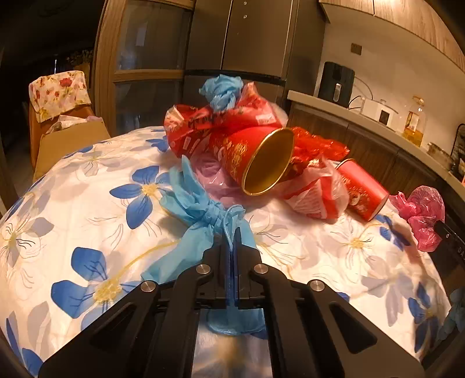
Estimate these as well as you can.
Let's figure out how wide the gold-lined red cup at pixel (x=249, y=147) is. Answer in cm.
8.0 centimeters
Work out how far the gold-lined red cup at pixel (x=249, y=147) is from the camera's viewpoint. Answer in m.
0.165 meters
